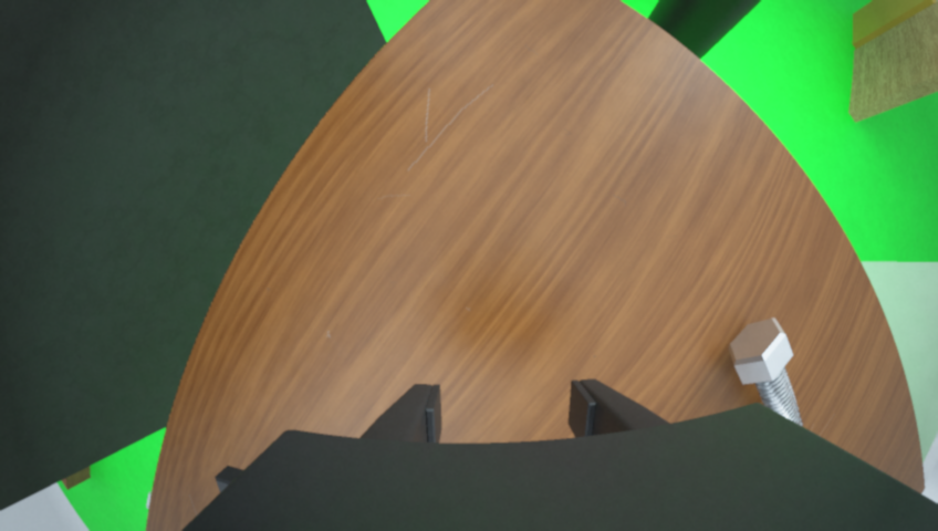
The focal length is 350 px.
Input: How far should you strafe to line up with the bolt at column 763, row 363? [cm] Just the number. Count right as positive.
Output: 12.6
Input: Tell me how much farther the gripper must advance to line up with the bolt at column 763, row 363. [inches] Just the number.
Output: 0.5
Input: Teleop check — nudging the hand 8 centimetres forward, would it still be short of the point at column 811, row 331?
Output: no
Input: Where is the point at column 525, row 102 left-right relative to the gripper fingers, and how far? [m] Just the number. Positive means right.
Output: 0.014
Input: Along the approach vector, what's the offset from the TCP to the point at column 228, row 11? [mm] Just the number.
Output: 109
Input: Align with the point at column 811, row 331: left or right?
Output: right
